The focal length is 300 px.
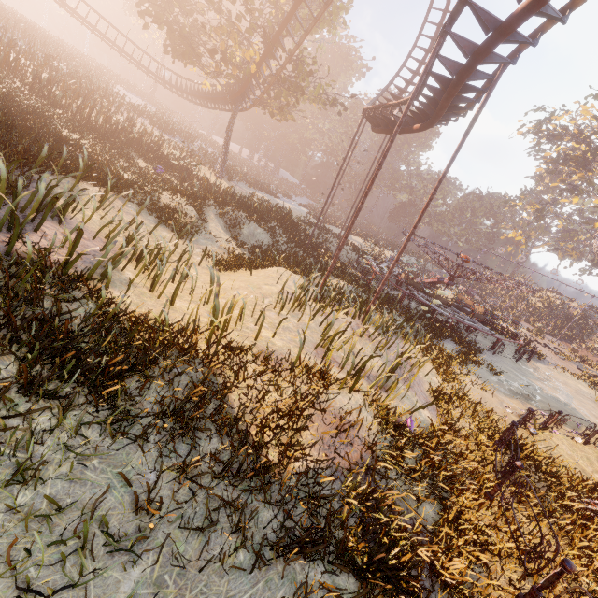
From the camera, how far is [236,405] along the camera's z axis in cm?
505

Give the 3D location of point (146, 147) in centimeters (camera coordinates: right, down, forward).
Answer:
(-961, -955, 1881)

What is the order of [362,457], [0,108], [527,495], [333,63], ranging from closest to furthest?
[362,457] < [527,495] < [0,108] < [333,63]

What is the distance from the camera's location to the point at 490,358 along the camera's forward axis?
16.3 meters

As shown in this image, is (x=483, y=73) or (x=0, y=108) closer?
(x=483, y=73)

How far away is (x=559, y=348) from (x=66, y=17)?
368ft

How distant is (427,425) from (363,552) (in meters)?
5.12

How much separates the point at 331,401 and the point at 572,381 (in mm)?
21284

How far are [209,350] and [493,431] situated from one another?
29.1ft

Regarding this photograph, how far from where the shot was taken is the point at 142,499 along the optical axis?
3436mm

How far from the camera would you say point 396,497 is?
5.12 m

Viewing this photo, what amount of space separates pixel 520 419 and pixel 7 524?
10.9 metres

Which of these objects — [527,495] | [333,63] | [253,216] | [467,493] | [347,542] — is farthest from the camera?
[333,63]

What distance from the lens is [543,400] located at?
13547 millimetres

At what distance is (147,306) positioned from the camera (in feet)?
21.6

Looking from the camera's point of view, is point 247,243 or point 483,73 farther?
point 247,243

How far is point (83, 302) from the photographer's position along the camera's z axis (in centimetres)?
494

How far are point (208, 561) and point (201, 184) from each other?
70.0 ft

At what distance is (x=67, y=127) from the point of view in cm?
1408

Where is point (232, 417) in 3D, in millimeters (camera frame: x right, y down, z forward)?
(-1081, 1913, 4840)

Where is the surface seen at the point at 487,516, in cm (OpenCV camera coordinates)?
(391, 451, 621)

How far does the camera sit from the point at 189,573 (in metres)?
2.98
